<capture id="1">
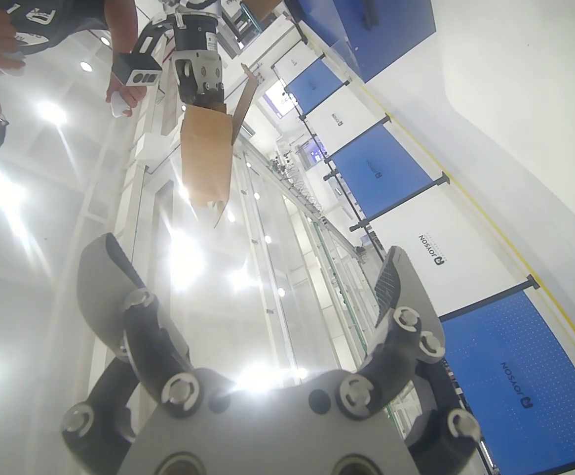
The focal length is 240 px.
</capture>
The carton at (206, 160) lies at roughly 31 cm from the camera.
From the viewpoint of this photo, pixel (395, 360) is 7 cm away.
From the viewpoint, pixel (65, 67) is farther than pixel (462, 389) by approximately 236 cm.
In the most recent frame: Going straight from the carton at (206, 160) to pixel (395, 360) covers 31 cm.
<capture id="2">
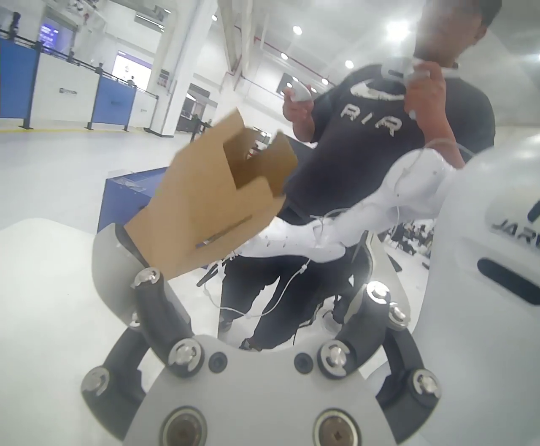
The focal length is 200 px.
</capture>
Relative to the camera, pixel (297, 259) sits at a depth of 77 cm.
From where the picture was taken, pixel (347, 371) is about 6 cm away.
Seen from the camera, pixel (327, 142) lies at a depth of 70 cm.
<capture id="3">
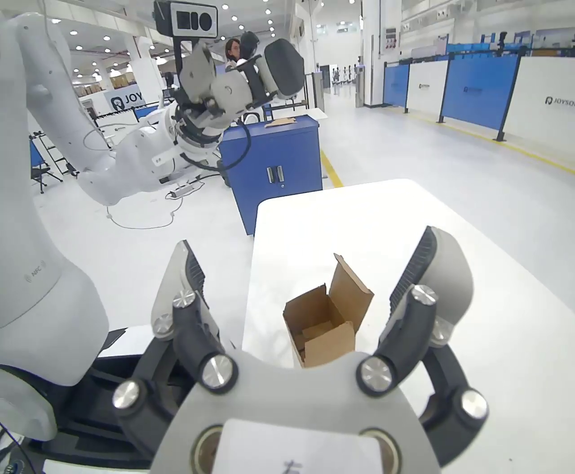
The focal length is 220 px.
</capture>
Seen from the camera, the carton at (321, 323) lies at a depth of 36 cm.
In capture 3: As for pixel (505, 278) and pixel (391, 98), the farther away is pixel (391, 98).
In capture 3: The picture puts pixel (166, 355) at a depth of 7 cm.
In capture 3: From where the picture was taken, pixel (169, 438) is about 5 cm away.
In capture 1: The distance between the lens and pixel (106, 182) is 509 cm.
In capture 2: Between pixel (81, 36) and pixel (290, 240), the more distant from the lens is pixel (81, 36).
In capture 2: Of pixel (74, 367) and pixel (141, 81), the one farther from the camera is pixel (141, 81).
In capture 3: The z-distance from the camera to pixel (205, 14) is 22 cm.
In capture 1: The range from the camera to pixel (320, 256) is 662 cm.
